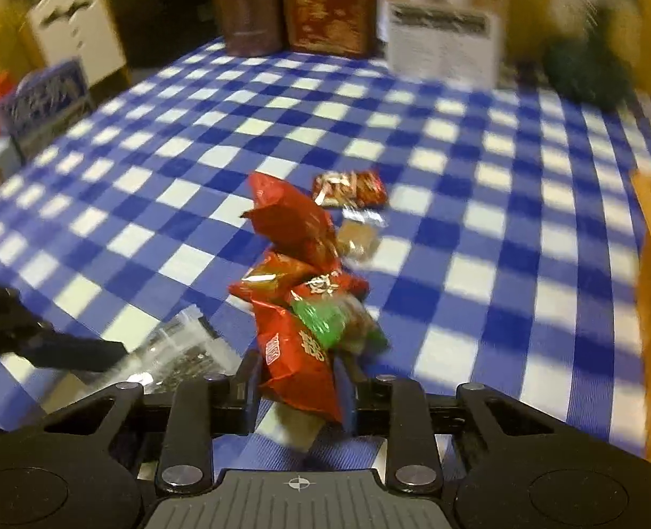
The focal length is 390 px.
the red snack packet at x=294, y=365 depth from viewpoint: 13.0 centimeters
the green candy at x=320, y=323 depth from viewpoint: 15.2 centimeters
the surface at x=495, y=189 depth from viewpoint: 27.5 centimeters
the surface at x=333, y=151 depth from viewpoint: 32.1 centimeters
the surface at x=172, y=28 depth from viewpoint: 71.0 centimeters
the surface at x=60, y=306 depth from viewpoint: 21.8 centimeters
